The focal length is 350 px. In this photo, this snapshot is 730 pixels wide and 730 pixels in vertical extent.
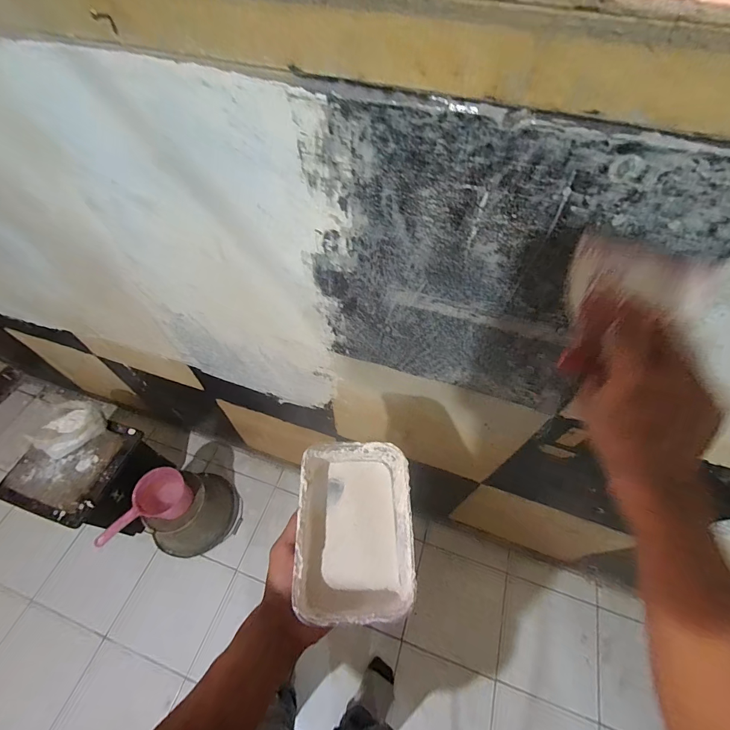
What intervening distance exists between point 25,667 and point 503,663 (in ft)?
4.910

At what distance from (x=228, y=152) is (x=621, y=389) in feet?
1.423

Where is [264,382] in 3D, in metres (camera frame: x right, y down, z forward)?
(-0.241, 0.042, 0.846)

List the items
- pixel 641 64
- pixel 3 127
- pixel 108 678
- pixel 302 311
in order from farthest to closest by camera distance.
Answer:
pixel 108 678 > pixel 3 127 > pixel 302 311 > pixel 641 64

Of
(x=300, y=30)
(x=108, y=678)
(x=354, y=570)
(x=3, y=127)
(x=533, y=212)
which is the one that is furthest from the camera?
(x=108, y=678)

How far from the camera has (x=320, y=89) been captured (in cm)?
30.3

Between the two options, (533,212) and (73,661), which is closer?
(533,212)

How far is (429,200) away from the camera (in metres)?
0.352

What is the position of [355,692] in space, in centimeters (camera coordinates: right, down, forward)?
(-3.0, 98.5, 106.6)

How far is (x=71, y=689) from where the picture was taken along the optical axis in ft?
3.479

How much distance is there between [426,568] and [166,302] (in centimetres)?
117.8

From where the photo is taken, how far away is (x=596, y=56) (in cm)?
23.4

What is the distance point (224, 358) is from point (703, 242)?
803 mm

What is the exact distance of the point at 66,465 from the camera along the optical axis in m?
1.020

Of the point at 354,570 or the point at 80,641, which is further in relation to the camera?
the point at 80,641

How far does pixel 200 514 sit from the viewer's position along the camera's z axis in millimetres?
1283

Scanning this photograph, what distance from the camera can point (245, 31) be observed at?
0.949ft

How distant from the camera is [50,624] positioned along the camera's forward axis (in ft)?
3.796

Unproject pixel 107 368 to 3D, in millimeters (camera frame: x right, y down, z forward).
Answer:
(-843, 13, 1159)

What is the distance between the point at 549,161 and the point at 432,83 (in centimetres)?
11.3

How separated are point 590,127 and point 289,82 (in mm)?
246

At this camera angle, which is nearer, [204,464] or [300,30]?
[300,30]

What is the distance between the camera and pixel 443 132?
0.298 m
